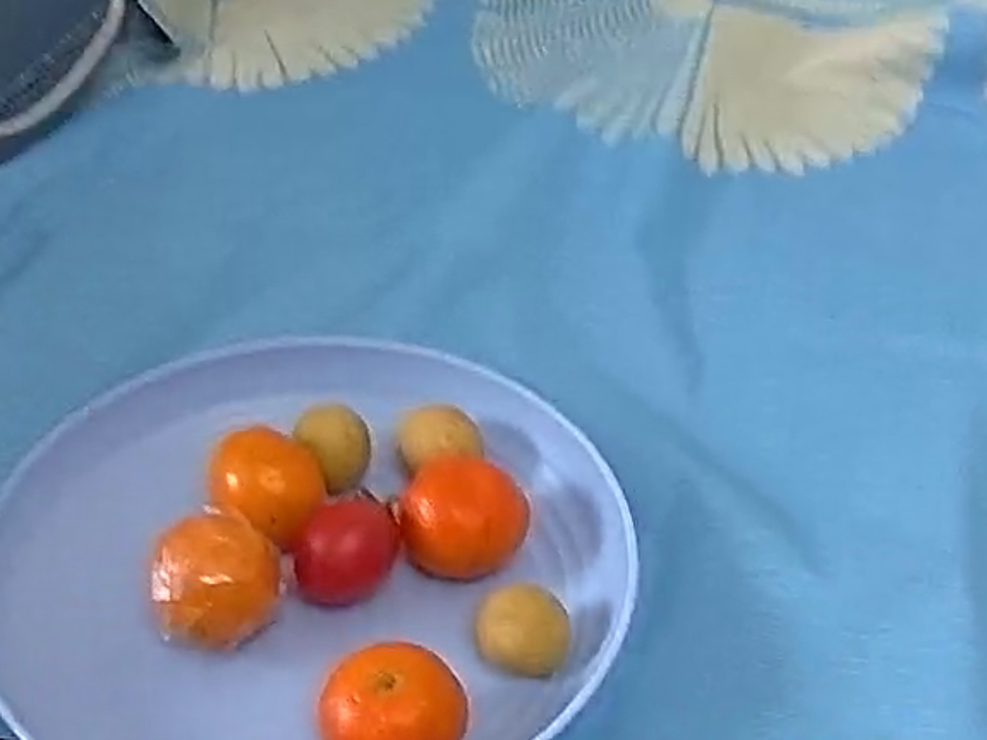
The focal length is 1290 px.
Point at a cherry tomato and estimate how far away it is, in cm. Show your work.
Location: (347, 548)
Edge pixels: (345, 497), (345, 605)
Apparent size = 605 - 497 = 108 px
Physical size ≈ 3.1 cm
Depth = focal length · physical size / apparent size = 1290 · 3.1 / 108 = 37.0 cm
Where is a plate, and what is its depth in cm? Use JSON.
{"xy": [175, 733], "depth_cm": 34.0}
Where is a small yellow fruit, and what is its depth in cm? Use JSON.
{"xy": [519, 625], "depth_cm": 34.8}
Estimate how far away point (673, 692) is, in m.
0.350
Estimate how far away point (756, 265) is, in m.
0.501
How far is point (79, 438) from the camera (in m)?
0.406
